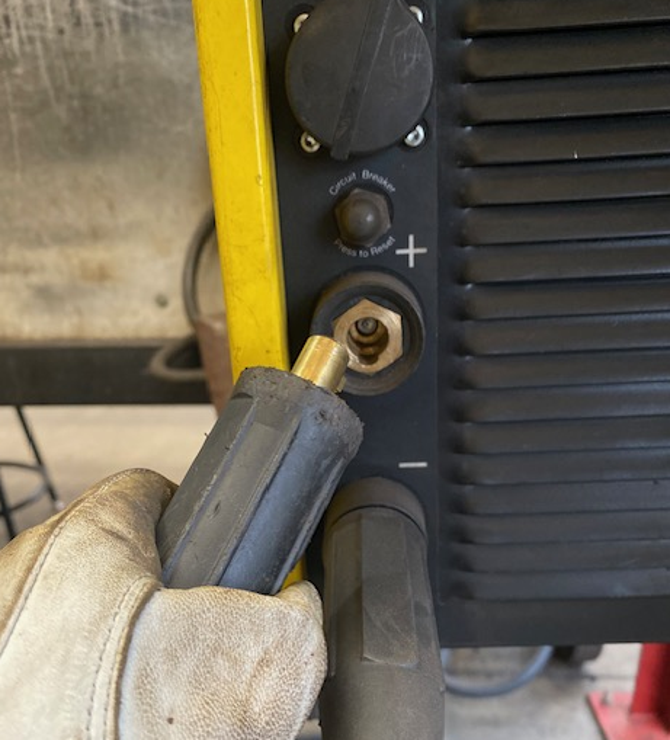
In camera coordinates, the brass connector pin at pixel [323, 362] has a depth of 12.2 inches.
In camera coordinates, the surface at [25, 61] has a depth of 26.2 inches.
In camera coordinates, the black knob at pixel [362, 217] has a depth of 12.9 inches.
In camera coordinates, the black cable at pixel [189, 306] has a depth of 28.7 inches.
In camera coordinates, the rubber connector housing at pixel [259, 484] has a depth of 11.7 inches.
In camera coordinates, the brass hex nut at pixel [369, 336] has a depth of 13.8 inches.
